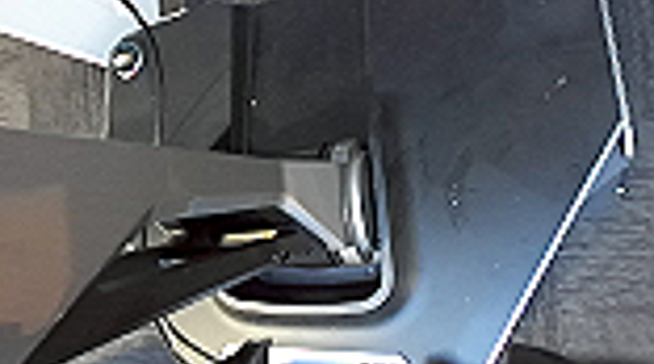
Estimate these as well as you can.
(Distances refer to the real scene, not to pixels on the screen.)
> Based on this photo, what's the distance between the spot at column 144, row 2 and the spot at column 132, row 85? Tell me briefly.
Best guess: 33.5 cm.
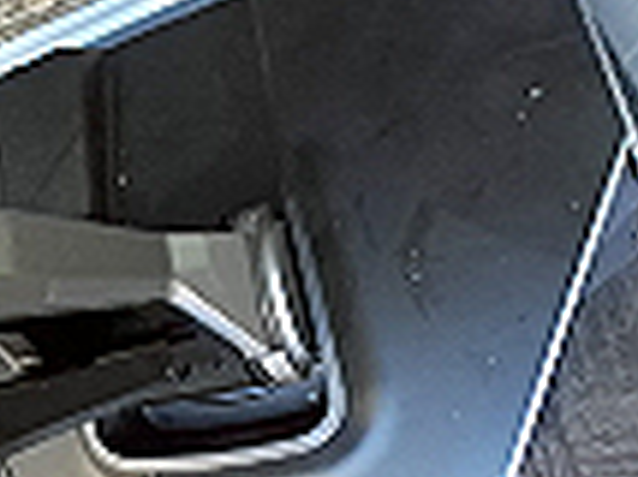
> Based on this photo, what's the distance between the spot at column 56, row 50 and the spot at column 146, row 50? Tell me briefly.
Best guess: 9.2 cm.
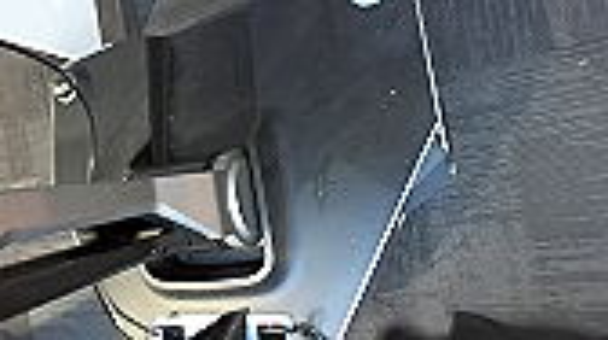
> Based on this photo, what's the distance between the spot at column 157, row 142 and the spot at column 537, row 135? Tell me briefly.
Best guess: 67.7 cm.
